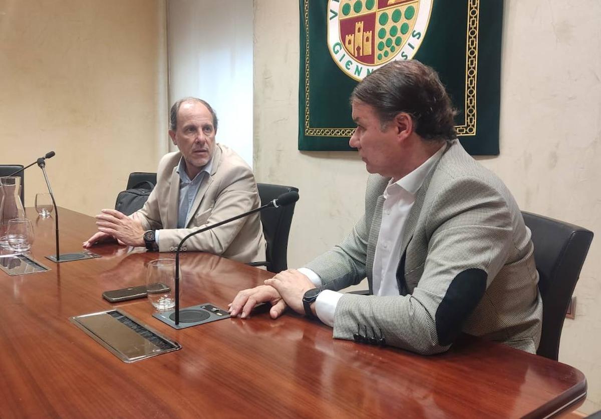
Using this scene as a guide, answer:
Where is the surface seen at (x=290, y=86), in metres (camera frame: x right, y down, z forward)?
(-0.07, -0.80, 3.35)

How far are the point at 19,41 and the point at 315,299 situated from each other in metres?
3.81

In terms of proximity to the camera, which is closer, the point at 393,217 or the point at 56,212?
the point at 393,217

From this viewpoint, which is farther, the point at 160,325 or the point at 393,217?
the point at 393,217

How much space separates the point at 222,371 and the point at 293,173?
2526 millimetres

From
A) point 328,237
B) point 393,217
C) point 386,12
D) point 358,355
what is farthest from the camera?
point 328,237

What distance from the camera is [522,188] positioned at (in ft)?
7.30

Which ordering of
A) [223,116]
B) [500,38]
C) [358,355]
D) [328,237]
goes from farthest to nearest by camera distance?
1. [223,116]
2. [328,237]
3. [500,38]
4. [358,355]

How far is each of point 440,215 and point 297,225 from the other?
2.29 m

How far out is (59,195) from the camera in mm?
4266

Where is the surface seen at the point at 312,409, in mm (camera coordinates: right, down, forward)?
(18, 305, 789)

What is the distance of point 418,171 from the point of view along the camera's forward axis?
4.25ft

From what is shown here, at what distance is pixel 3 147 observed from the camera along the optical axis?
396 cm

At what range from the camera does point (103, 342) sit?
104 cm

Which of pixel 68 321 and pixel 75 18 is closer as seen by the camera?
pixel 68 321

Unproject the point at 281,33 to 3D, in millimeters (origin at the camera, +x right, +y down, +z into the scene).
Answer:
(-126, -1149, 3387)

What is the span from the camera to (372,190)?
1.52m

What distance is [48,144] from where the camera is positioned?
4156 mm

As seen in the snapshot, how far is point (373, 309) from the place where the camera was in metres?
1.07

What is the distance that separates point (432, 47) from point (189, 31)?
103 inches

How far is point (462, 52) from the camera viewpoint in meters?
2.37

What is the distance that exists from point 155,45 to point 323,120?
232 cm

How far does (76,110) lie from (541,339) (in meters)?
4.02
